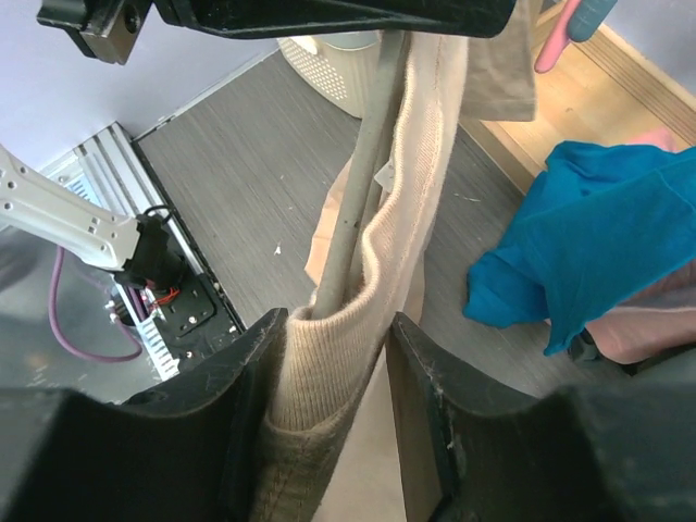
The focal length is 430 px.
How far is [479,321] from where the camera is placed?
55.6cm

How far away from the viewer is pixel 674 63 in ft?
2.02

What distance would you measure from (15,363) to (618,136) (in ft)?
3.14

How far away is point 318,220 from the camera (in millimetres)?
645

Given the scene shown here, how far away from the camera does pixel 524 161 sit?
1.869ft

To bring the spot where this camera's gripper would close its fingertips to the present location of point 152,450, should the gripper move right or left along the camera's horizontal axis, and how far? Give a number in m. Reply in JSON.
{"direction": "left", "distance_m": 0.020}

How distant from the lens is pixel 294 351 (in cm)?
9.6

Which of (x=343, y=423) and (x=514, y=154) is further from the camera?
(x=514, y=154)

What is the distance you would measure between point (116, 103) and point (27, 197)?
426 mm

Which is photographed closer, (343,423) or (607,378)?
(343,423)

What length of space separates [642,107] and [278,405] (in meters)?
0.73

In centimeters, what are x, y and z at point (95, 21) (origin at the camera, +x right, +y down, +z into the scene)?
(-5.4, -5.4, 9.3)

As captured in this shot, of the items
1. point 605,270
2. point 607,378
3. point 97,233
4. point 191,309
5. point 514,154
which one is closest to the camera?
point 605,270

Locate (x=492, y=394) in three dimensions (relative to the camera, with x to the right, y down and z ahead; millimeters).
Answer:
(26, 22, 74)

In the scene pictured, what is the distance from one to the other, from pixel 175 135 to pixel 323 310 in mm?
719

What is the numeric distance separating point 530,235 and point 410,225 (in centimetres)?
29.4

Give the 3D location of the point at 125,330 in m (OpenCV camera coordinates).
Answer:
(-0.324, 0.096, 0.635)

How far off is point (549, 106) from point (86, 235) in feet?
2.12

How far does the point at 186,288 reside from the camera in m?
0.63

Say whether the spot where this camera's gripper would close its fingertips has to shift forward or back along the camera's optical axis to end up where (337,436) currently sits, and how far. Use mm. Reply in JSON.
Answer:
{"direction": "back", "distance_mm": 46}

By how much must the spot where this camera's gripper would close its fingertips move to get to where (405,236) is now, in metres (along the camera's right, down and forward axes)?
(0.020, -0.026, -0.026)

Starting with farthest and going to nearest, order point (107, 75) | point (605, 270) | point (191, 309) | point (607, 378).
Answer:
1. point (107, 75)
2. point (191, 309)
3. point (607, 378)
4. point (605, 270)

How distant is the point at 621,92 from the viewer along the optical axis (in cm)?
62.5

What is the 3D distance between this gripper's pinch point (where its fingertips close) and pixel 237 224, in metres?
0.54

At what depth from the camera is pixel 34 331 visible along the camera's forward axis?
65.8 centimetres

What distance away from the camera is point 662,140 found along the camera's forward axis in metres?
0.59

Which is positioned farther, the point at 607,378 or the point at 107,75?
the point at 107,75
